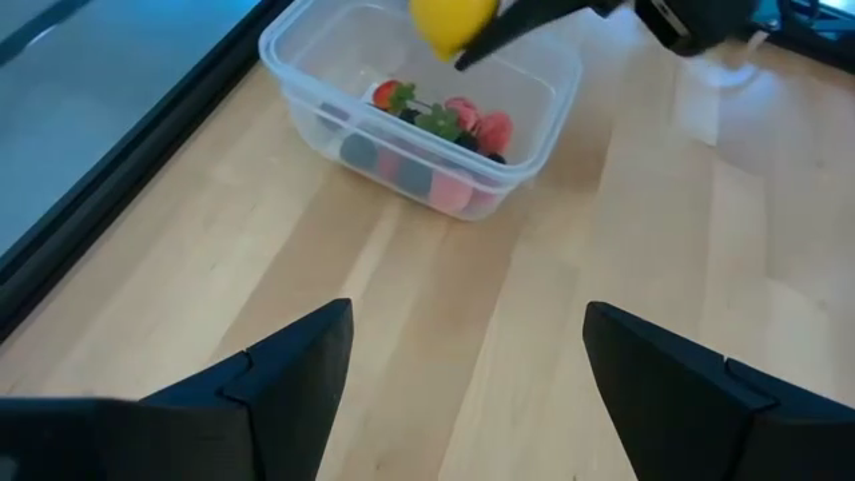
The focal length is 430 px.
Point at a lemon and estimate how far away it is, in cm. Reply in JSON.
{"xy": [456, 31], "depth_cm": 20.7}
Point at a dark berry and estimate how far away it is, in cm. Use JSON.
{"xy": [357, 152], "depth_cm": 28.3}
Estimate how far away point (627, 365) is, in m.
0.09
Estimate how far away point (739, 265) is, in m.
0.33
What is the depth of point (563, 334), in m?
0.28
